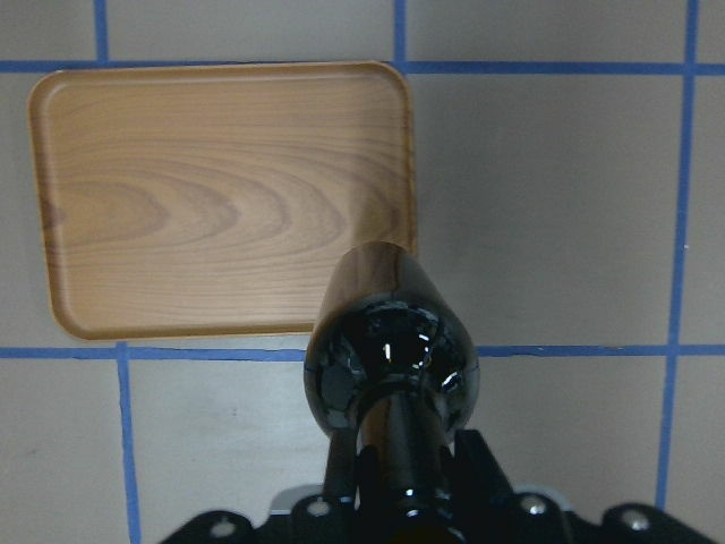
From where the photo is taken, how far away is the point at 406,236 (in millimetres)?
446

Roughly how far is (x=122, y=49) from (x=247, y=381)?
0.970 feet

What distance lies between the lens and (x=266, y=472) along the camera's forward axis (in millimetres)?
475

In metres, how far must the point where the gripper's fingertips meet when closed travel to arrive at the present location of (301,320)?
0.302

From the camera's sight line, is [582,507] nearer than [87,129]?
No

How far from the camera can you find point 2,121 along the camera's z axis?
430 mm

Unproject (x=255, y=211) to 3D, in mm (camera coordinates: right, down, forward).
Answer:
(-95, -50, 442)

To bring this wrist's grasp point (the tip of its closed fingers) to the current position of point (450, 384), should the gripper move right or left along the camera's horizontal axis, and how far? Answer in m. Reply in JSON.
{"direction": "right", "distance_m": 0.019}

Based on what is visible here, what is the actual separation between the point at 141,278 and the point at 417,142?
0.858ft

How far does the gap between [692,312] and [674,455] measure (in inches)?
5.30

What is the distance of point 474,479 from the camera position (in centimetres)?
13.4

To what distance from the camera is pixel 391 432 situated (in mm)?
151

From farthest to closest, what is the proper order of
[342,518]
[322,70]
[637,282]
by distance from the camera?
[637,282]
[322,70]
[342,518]

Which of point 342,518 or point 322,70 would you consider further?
point 322,70

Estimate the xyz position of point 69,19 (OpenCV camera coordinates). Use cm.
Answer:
(-24.1, -20.3, 42.1)

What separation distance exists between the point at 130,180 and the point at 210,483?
0.276 m

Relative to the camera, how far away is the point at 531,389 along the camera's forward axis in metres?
0.470

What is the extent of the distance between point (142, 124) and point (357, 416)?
0.353 m

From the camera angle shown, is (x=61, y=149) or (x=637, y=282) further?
(x=637, y=282)

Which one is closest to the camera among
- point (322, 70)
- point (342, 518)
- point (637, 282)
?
point (342, 518)

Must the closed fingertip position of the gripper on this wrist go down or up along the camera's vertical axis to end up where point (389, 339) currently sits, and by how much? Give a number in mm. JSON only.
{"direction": "up", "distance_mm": 33}

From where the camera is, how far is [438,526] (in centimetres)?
11.6

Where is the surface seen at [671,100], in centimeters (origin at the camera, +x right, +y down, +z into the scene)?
(25.6, -14.4, 44.0)

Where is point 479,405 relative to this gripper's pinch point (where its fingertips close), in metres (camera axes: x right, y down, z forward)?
(0.089, 0.062, 0.311)

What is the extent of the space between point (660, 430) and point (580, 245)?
0.189 metres

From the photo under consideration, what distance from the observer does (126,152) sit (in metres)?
0.433

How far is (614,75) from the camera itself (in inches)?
17.19
